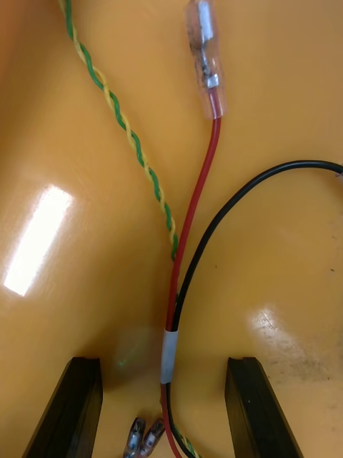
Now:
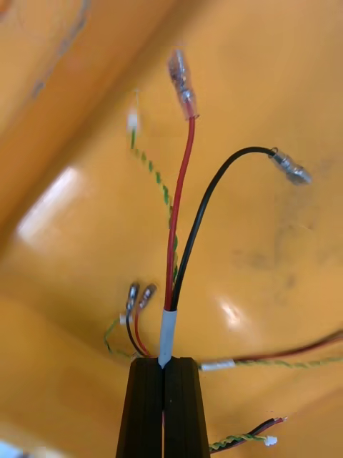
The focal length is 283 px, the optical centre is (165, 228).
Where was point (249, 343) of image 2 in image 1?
out of view
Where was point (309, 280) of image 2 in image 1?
out of view
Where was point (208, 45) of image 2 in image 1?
[144, 10]
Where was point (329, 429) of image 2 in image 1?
out of view
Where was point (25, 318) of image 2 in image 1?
out of view
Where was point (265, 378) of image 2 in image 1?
out of view
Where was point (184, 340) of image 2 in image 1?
out of view
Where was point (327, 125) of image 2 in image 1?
out of view
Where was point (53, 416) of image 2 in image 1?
out of view
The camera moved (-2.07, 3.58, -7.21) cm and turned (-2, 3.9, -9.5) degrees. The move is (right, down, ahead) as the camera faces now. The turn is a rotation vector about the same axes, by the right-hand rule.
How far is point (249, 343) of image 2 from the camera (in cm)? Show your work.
In image 1: out of view, so can't triangulate
Estimated depth ≈ 20.2 cm
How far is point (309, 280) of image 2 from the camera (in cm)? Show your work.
In image 1: out of view, so can't triangulate
Estimated depth ≈ 18.1 cm
